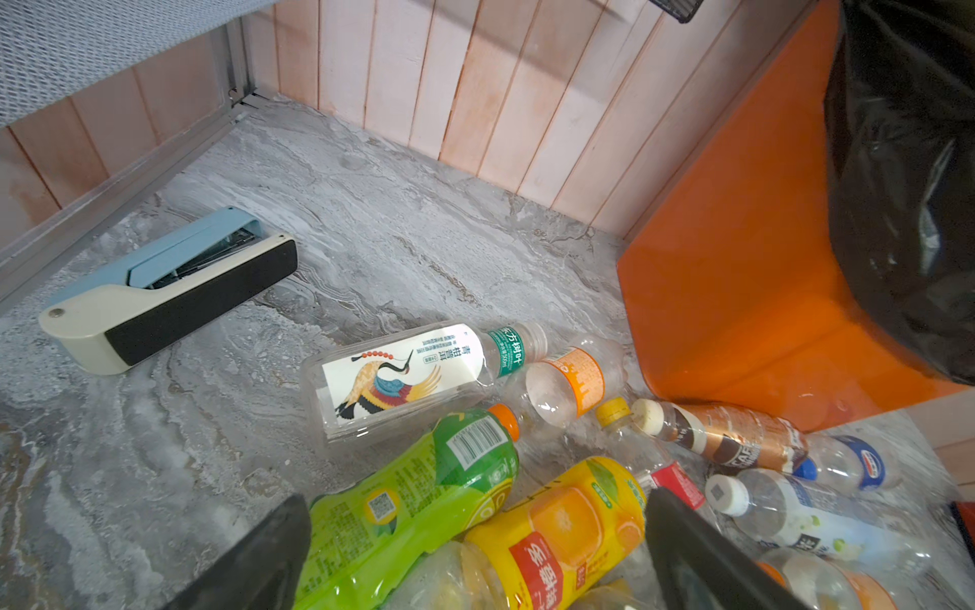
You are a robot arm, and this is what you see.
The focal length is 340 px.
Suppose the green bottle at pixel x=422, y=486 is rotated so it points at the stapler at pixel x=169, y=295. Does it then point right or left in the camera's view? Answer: left
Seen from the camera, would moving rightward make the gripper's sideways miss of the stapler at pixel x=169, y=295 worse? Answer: yes
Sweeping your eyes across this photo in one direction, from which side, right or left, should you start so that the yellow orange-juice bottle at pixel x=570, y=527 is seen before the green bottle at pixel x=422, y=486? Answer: right
